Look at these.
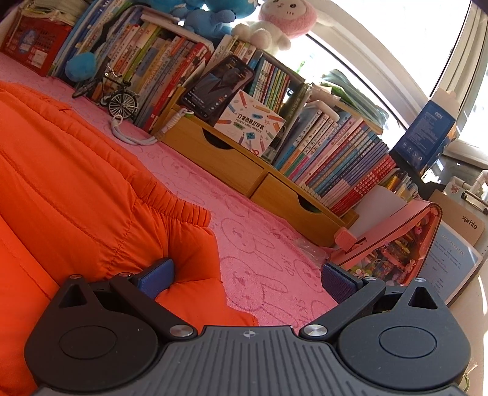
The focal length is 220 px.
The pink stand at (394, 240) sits 35.5 cm from the camera.
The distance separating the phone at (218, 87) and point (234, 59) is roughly 8.5 cm.
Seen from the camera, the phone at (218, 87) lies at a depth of 43.1 cm.
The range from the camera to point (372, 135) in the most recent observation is 48.9 cm.
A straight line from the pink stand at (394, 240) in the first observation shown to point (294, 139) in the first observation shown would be 29.9 cm long.
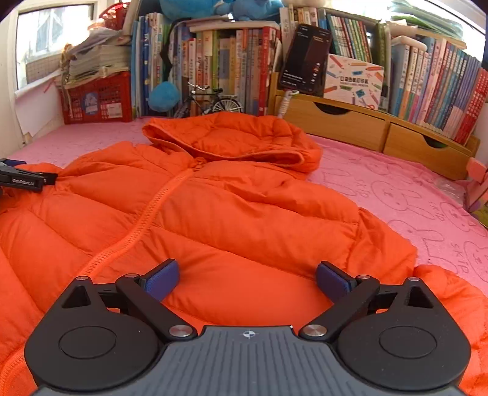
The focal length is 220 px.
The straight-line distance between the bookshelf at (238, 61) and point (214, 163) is 34.3 cm.
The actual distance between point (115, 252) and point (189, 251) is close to 5.8 cm.
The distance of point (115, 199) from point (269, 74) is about 39.1 cm.
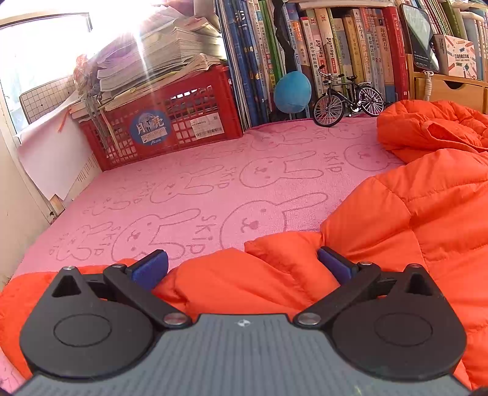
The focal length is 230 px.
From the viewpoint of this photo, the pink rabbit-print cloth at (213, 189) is 27.6 cm away.
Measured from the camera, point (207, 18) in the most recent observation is 31.4 cm away.
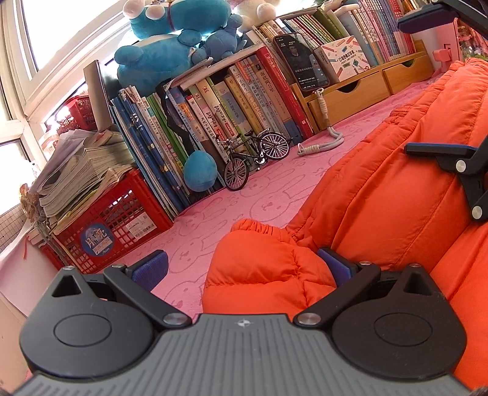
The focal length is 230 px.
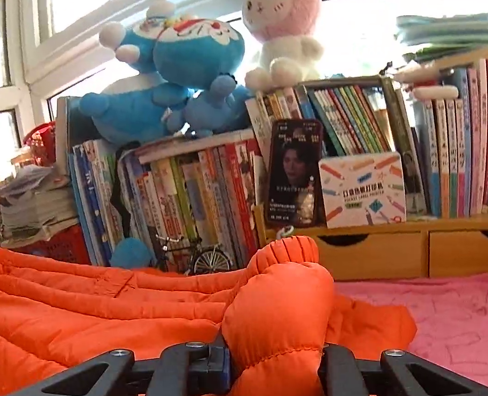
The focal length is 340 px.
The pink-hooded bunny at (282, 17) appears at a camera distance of 52.1 cm.
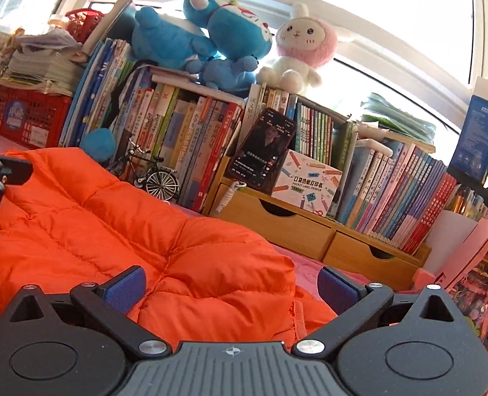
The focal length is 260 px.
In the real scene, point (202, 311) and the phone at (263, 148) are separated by 42.9 cm, point to point.
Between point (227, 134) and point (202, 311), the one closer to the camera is point (202, 311).
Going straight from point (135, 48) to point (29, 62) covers 26.6 cm.
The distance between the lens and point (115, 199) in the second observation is 18.4 cm.
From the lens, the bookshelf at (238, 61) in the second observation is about 44.0 cm away.
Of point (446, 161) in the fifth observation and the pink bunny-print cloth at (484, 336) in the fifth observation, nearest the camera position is the pink bunny-print cloth at (484, 336) in the fifth observation.
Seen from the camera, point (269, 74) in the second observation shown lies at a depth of 41.5 cm.
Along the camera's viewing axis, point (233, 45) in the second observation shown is 42.5 cm out.
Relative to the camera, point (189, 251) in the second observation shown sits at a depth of 14.8 cm.
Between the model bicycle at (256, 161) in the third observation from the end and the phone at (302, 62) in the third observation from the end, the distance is 25.7 cm.
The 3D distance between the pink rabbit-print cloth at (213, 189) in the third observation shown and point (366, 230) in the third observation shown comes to 18.9 cm.
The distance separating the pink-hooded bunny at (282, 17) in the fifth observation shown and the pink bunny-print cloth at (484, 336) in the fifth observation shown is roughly 54.3 cm.
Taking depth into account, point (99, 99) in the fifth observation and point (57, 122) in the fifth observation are 12.1 cm apart.
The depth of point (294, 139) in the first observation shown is 48.1 cm.
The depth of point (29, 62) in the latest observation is 41.0 cm.
